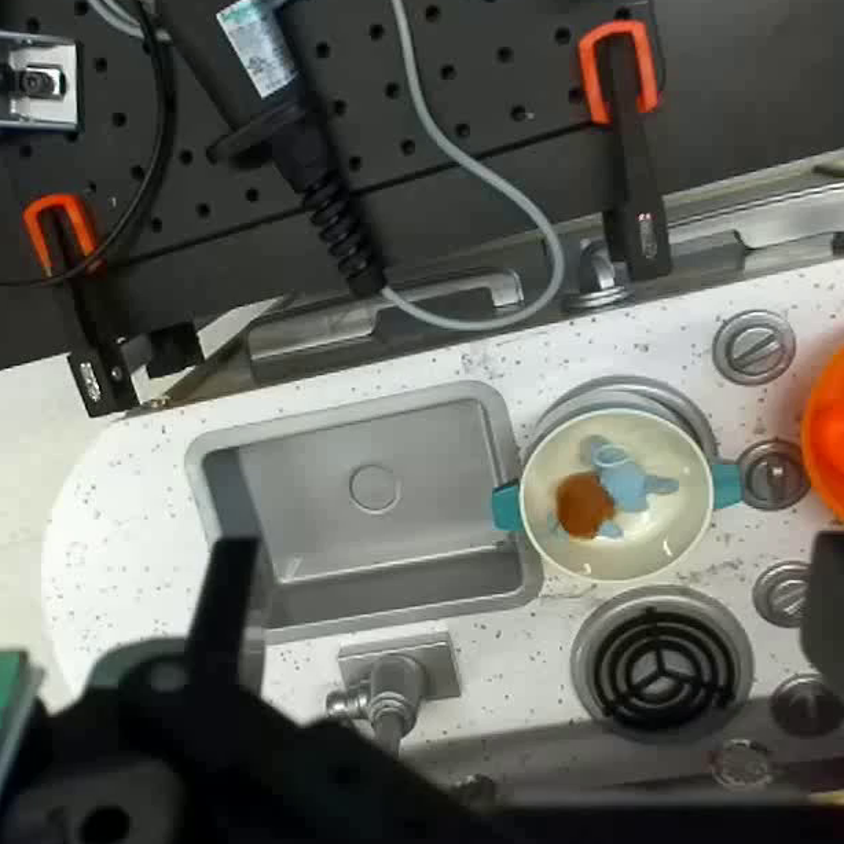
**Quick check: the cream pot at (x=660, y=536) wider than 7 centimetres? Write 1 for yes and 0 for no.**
1

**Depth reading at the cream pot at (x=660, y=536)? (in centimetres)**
69.5 centimetres

